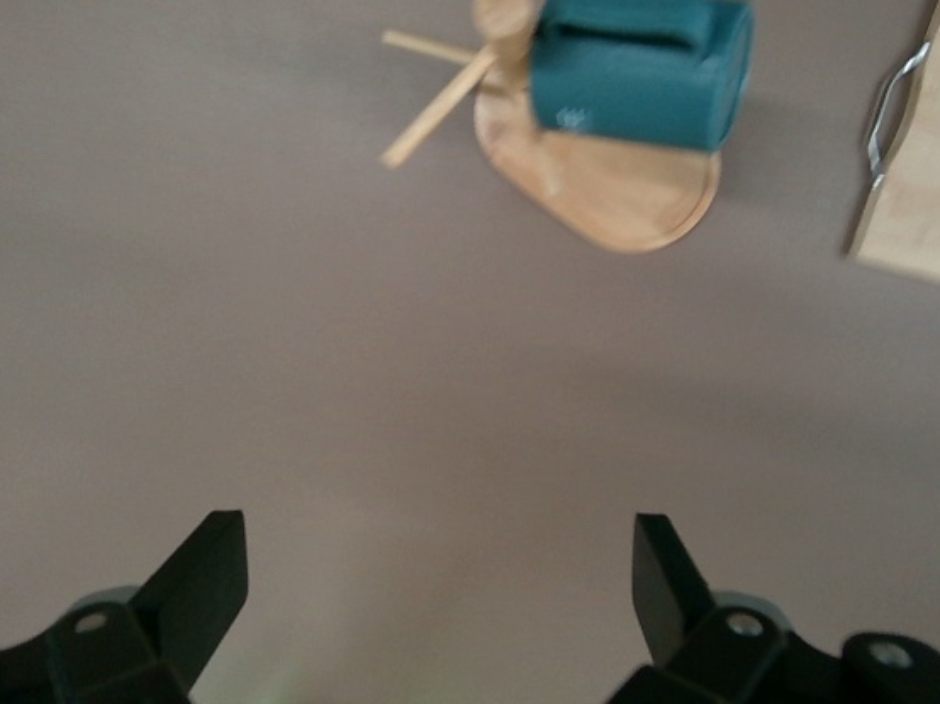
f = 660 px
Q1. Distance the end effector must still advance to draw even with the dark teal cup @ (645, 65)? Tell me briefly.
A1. The dark teal cup @ (645, 65): 17 cm.

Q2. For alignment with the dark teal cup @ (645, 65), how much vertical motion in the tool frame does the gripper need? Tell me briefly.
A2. Roughly 16 cm up.

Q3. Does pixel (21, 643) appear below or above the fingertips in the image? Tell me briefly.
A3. Pixel (21, 643) appears below the fingertips in the image.

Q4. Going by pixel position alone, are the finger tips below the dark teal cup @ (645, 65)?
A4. Yes.

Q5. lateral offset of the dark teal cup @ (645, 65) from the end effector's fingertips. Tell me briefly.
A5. Should be 9 cm right.

